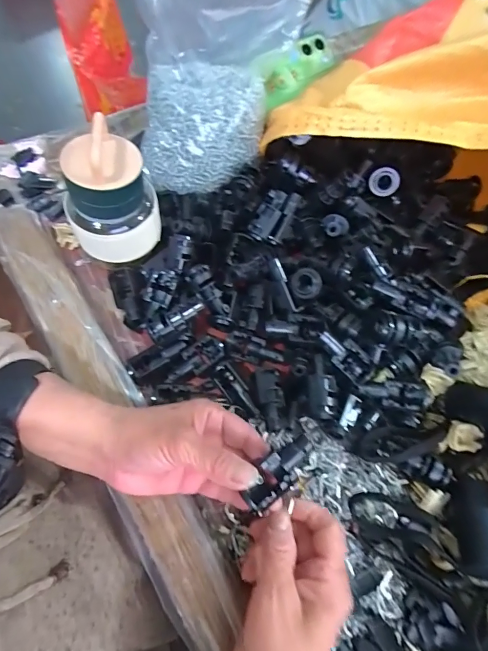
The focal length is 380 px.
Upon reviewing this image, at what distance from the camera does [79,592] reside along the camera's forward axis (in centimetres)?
26.1

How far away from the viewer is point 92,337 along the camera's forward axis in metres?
0.33

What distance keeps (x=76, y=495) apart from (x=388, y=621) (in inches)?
9.92

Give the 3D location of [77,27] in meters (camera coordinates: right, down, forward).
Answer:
(-0.287, -0.514, 0.629)

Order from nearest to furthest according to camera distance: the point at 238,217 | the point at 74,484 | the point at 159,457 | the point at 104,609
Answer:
the point at 159,457 → the point at 104,609 → the point at 74,484 → the point at 238,217

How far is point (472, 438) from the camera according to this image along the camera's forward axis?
0.32m

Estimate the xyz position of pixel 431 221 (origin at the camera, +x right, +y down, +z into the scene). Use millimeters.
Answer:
(190, -107, 387)

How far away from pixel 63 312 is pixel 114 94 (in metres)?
0.44

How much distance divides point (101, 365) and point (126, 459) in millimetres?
109

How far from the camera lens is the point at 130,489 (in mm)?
263

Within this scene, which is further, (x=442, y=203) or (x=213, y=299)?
(x=442, y=203)

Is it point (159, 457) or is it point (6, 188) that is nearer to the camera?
point (159, 457)

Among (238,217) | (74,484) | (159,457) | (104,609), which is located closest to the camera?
(159,457)

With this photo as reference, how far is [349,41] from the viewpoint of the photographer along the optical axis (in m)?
0.48

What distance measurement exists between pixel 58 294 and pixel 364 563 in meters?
0.34

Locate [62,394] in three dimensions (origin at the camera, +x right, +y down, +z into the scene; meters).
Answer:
(-0.124, 0.046, 0.258)

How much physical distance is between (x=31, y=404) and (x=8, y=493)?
58 millimetres

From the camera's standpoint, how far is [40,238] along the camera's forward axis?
0.36 metres

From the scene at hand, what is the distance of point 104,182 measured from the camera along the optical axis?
0.28m

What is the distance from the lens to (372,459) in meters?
0.32

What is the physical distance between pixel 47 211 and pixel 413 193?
38.4cm

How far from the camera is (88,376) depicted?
1.065ft
